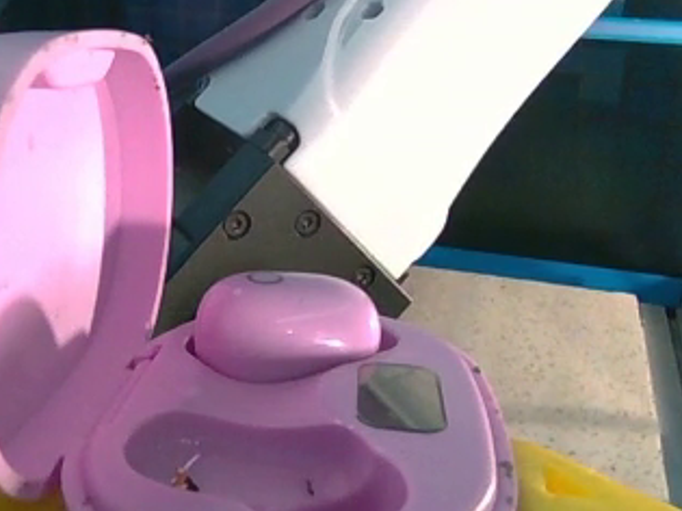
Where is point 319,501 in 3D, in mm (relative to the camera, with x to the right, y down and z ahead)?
(-2, 21, 73)

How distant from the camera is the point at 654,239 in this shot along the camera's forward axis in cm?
76.0

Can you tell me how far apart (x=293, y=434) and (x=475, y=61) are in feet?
0.476

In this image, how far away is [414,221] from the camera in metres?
0.204

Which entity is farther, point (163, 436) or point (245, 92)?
point (245, 92)

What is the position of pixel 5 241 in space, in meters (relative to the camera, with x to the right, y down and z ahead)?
(-0.032, -0.001, 0.077)

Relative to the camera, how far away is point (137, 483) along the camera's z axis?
6.7cm

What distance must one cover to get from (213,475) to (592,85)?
70.2 centimetres

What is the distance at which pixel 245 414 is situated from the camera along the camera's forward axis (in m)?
0.078

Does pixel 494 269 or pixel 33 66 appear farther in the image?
pixel 494 269

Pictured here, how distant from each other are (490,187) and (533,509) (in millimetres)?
719

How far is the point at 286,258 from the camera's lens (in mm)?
184

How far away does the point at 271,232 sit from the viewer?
0.180 m

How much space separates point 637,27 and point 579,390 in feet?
1.003

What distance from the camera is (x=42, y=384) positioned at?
0.276 feet

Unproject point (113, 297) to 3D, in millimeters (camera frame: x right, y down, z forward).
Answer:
(-28, 5, 102)

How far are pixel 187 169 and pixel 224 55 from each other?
38 mm

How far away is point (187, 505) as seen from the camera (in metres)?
0.064

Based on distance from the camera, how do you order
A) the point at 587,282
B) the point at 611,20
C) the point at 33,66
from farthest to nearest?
the point at 587,282, the point at 611,20, the point at 33,66

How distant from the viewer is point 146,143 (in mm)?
100

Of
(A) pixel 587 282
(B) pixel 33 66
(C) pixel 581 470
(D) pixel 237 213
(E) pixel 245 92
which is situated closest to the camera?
(B) pixel 33 66

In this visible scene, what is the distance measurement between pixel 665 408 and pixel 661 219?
0.696 feet

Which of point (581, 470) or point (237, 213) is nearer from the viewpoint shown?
point (581, 470)
